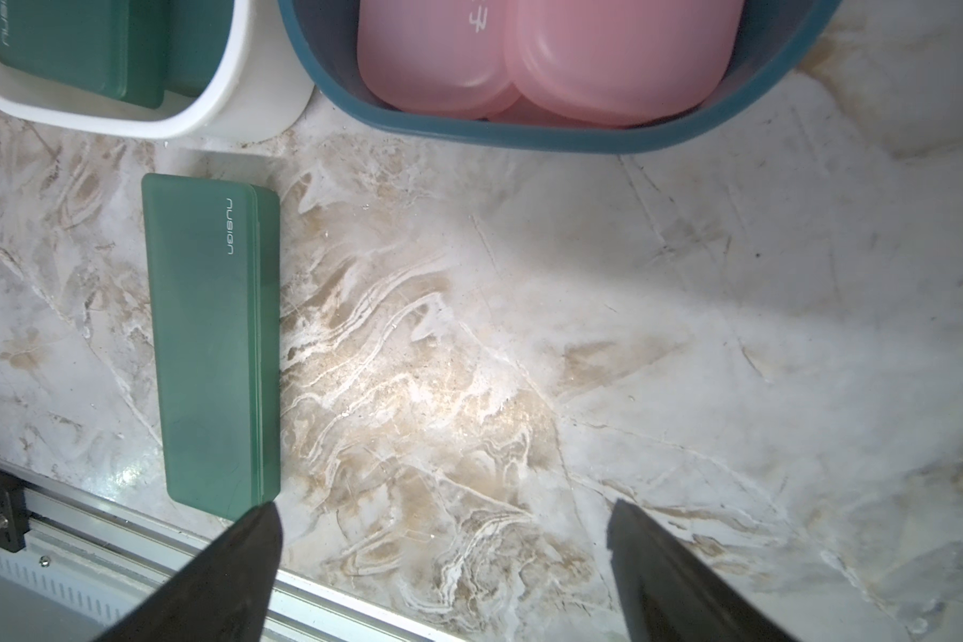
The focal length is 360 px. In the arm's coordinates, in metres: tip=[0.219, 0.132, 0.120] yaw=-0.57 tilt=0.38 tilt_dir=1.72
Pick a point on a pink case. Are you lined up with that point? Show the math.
Pink case: at (430, 45)
Spot straight below the gripper: (498, 380)
Error right in the image ≈ -0.024 m
Error up in the image ≈ 0.137 m
Image right, in the arm's axes = (cos(yaw), sin(yaw)) = (cos(-0.57), sin(-0.57)) = (0.842, -0.540)
Image up, in the arm's axes = (-sin(yaw), cos(yaw)) = (0.540, 0.842)
Move = error right × image right + error up × image up = -0.024 × (0.842, -0.540) + 0.137 × (0.540, 0.842) = (0.054, 0.128) m
Target = tip + move = (0.219, 0.132) + (0.054, 0.128) = (0.273, 0.260) m
Distance to move = √(0.054² + 0.128²) = 0.139 m
Lined up (within 0.02 m)? 0.139 ≥ 0.02, so no
